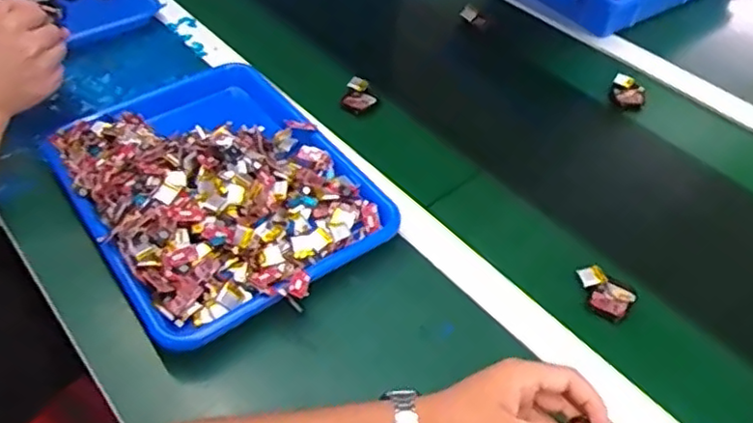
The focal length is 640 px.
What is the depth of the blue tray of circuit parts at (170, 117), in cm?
65.4
